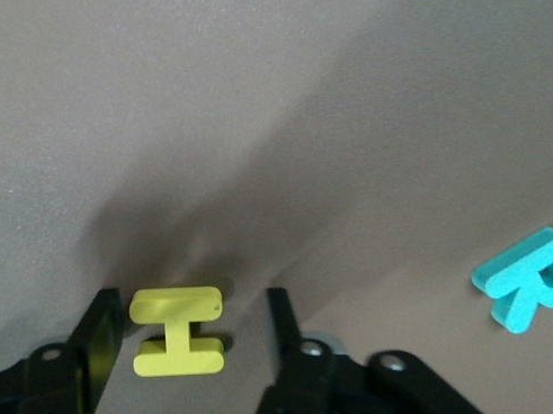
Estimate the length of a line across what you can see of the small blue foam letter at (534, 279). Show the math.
Actual span ≈ 2.4 cm
Edges: (514, 246), (551, 308)
Apparent span = √((551 - 514)² + (308 - 246)²) = 72 px
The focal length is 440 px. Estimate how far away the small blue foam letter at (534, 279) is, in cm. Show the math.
Distance = focal length · actual span / apparent span = 440 · 2.4 / 72 = 14.7 cm
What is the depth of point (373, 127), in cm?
14.6
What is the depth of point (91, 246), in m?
0.152
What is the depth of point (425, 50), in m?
0.142
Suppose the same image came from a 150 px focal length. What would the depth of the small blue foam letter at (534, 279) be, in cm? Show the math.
Distance = focal length · actual span / apparent span = 150 · 2.4 / 72 = 5.0 cm
